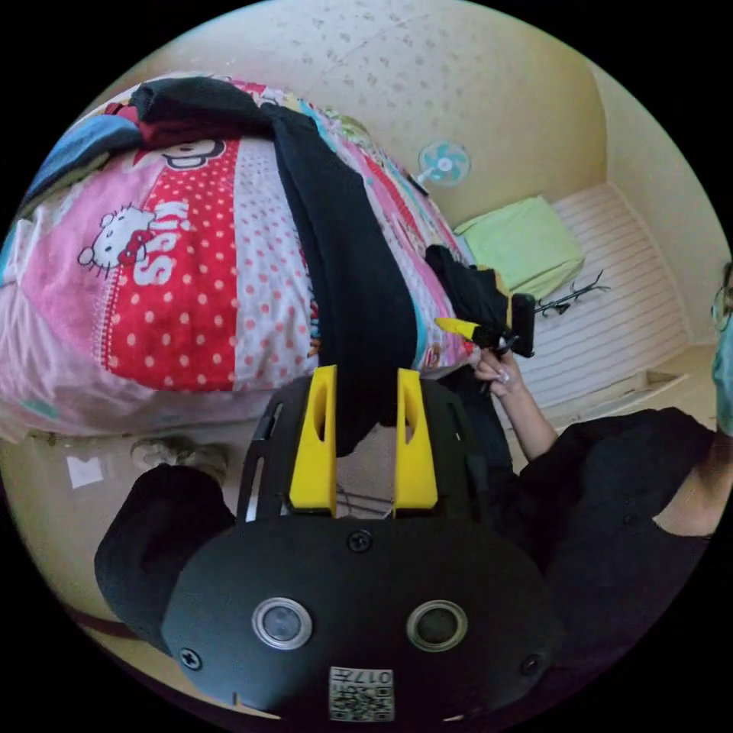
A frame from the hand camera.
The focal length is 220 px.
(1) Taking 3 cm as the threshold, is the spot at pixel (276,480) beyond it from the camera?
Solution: yes
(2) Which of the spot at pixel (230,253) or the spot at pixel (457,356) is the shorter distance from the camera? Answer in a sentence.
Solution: It looks like the spot at pixel (230,253) is nearer.
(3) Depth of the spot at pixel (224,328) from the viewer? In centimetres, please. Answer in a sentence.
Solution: The spot at pixel (224,328) sits about 12.1 cm away.
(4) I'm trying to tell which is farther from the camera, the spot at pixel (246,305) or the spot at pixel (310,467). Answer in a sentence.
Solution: The spot at pixel (246,305) lies farther out.
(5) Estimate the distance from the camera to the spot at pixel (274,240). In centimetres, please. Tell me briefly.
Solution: Roughly 15.6 cm from the viewpoint.
